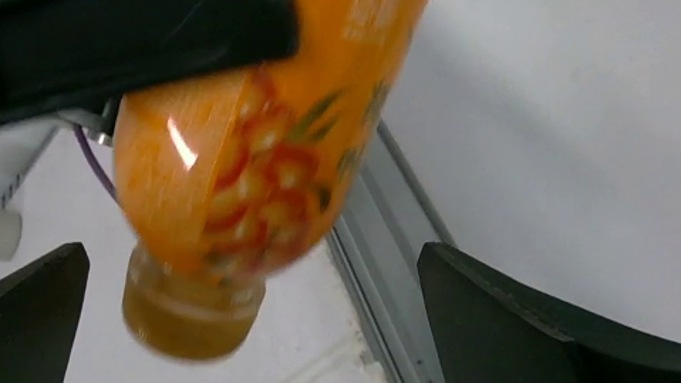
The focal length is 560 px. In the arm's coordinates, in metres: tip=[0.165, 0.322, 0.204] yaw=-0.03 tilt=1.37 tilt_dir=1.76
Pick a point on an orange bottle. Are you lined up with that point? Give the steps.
Orange bottle: pixel (238, 161)
Going straight down, the gripper lands at: (251, 256)
Gap right in the image ≈ 0.030 m (as if seen from straight overhead; perspective puts the point's pixel left of the landing spot)
Gap up in the image ≈ 0.008 m
Image right, in the arm's axes = (cos(yaw), sin(yaw)) = (cos(-0.03), sin(-0.03)) = (1.000, -0.030)
Image up, in the arm's axes = (-sin(yaw), cos(yaw)) = (0.030, 1.000)
Move = gap right × image right + gap up × image up = 0.030 × (1.000, -0.030) + 0.008 × (0.030, 1.000) = (0.030, 0.007) m
Target = tip + move = (0.165, 0.322) + (0.030, 0.007) = (0.195, 0.329) m
Length of the move = √(0.030² + 0.007²) = 0.031 m
Lined up (within 0.02 m)? 0.031 ≥ 0.02, so no
